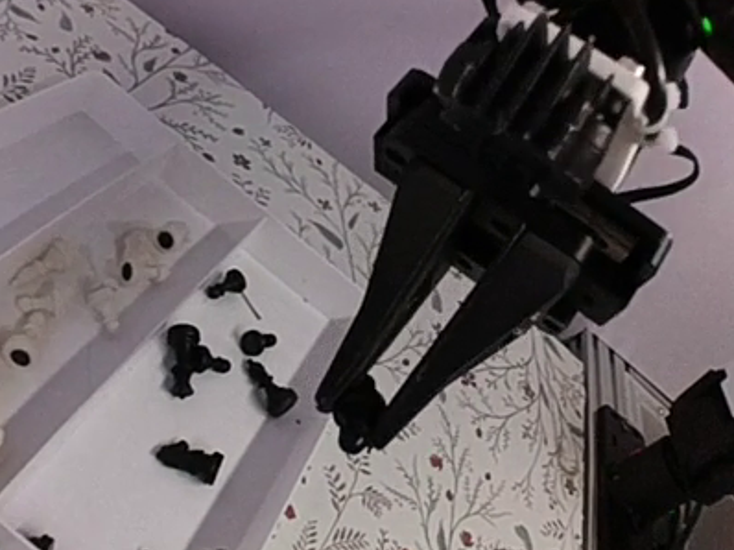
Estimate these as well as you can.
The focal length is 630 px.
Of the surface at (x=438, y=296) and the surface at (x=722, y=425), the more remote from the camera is the surface at (x=438, y=296).
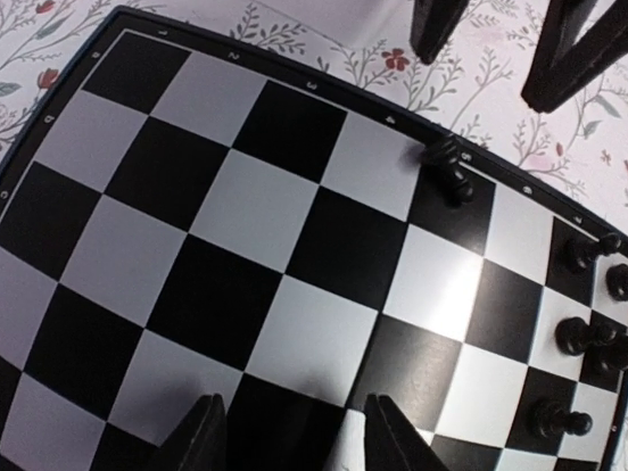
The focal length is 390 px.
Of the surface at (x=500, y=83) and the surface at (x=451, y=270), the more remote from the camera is the surface at (x=500, y=83).
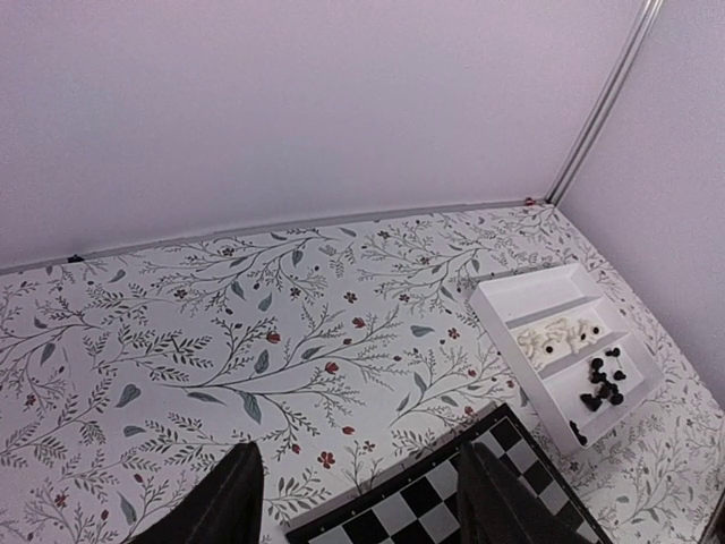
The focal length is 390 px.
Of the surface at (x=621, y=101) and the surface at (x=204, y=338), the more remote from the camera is the surface at (x=621, y=101).
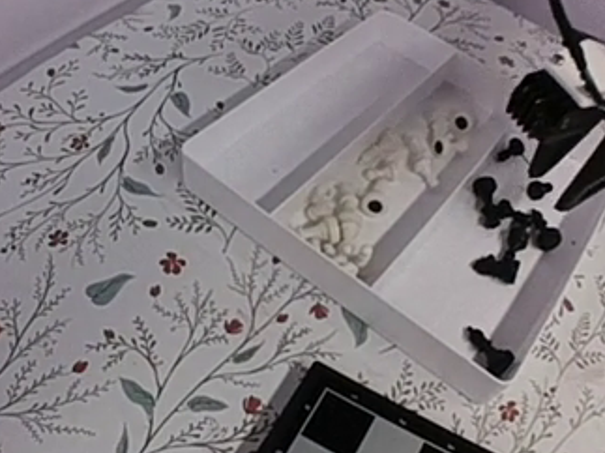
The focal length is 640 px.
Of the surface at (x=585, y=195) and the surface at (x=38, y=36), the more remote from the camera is the surface at (x=38, y=36).
